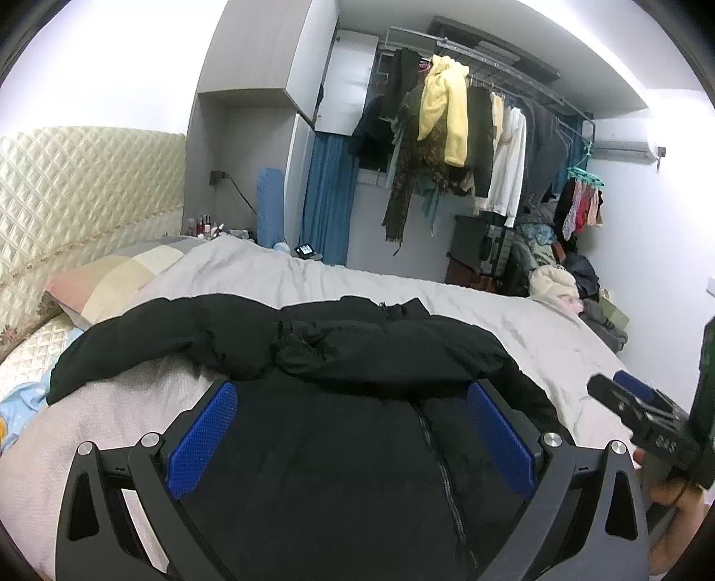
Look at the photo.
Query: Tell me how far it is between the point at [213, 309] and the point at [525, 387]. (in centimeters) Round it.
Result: 58 cm
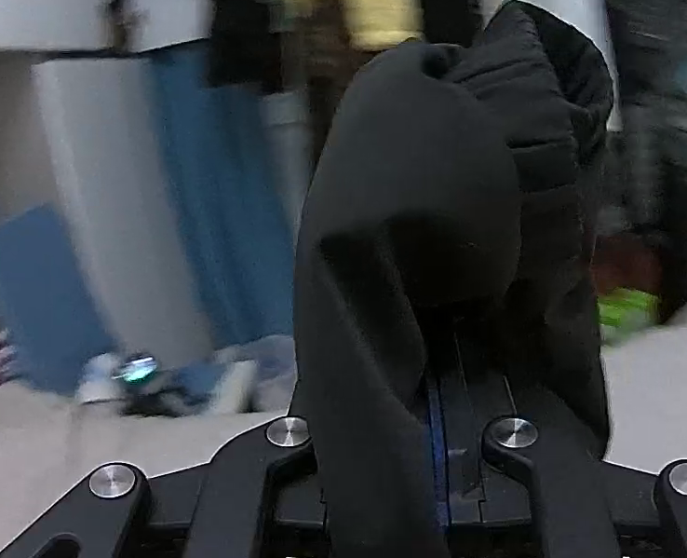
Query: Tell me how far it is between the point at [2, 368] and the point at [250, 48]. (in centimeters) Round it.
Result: 121 cm
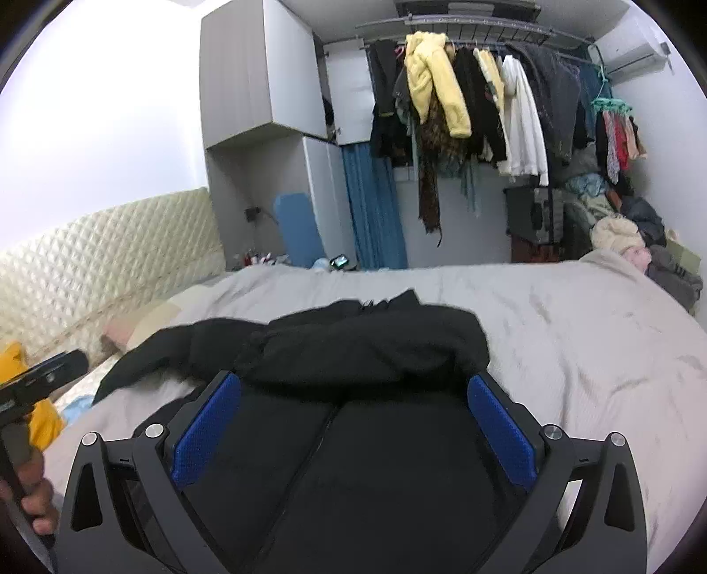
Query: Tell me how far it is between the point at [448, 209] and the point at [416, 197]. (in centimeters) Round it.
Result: 30 cm
